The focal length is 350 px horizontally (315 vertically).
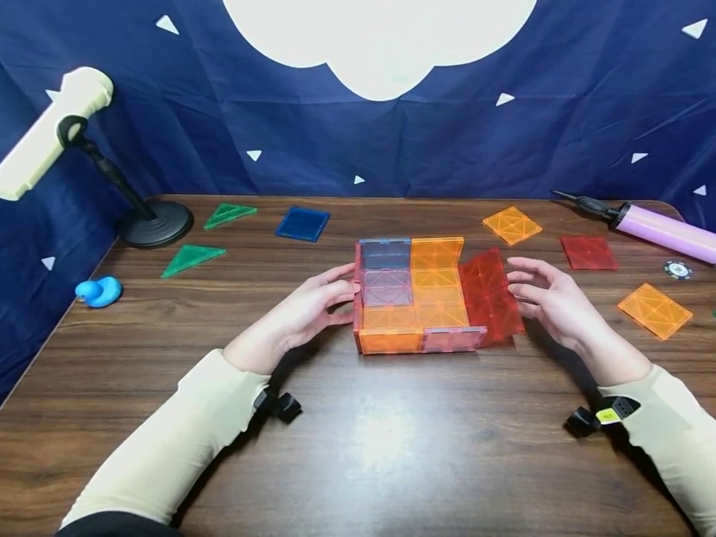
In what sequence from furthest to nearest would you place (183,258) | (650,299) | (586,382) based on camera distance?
(183,258) → (650,299) → (586,382)

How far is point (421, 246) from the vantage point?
0.51m

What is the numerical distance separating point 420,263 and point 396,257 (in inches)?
1.77

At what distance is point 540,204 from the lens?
63.7 cm

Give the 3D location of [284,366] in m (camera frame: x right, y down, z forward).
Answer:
(-0.095, 0.142, 0.475)

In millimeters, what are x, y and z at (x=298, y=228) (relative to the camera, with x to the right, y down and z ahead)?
(-103, -78, 630)

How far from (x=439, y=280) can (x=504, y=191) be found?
25.1cm

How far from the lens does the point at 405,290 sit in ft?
1.74

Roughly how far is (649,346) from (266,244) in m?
0.60

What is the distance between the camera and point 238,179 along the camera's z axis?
0.67 meters

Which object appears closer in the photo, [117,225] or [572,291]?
[572,291]

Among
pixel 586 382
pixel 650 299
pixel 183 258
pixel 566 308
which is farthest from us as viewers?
pixel 183 258

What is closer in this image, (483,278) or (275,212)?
(483,278)

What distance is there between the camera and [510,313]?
1.444 feet

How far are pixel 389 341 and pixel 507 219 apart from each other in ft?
1.14

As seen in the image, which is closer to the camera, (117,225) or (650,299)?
(650,299)

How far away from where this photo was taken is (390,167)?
60.8cm

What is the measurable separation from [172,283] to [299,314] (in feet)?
0.93

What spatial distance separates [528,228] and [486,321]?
0.24 meters

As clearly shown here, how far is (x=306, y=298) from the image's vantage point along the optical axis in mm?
407

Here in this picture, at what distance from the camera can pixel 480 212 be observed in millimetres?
624

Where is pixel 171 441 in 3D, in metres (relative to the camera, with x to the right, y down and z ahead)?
(-0.176, 0.183, 0.357)

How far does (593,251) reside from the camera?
1.804 feet
